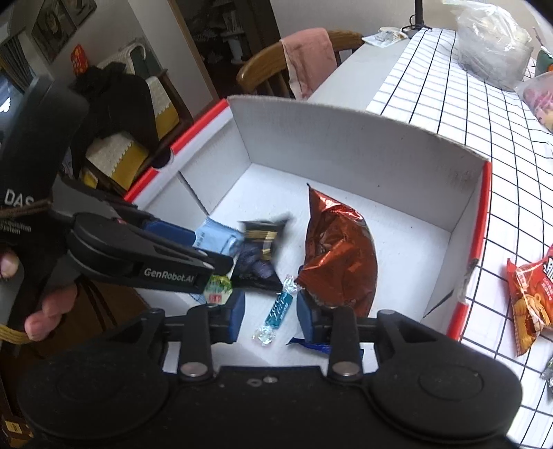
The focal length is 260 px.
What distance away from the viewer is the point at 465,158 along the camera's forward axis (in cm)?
15.2

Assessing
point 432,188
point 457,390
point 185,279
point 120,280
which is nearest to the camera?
point 457,390

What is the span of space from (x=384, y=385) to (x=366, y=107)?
417 millimetres

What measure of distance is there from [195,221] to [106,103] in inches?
54.88

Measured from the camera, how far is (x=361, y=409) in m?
0.04

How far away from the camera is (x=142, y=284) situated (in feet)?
0.38

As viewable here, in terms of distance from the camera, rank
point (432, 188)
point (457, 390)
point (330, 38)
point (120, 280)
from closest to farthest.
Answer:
point (457, 390) → point (120, 280) → point (432, 188) → point (330, 38)

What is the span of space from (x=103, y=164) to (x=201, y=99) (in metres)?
0.98

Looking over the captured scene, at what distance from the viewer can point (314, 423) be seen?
0.04 meters

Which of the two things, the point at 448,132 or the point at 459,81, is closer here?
the point at 448,132

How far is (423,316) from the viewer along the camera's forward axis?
0.636ft

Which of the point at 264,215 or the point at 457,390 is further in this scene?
the point at 264,215

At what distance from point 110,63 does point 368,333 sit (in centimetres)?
189.9

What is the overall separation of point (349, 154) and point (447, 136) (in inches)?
8.00

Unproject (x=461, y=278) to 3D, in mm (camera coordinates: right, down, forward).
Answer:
(113, 26, 122)

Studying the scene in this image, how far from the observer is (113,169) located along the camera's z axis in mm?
1349

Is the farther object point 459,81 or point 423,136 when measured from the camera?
point 459,81

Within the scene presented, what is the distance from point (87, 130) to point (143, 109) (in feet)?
1.27

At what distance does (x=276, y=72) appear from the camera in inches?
23.69

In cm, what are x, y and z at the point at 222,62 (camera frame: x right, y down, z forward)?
(-63.5, -219.0, 270.0)

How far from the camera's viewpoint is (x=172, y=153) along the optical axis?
23.9cm

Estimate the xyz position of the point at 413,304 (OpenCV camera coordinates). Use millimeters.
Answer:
(129, 63, 204)

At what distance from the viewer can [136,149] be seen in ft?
4.74
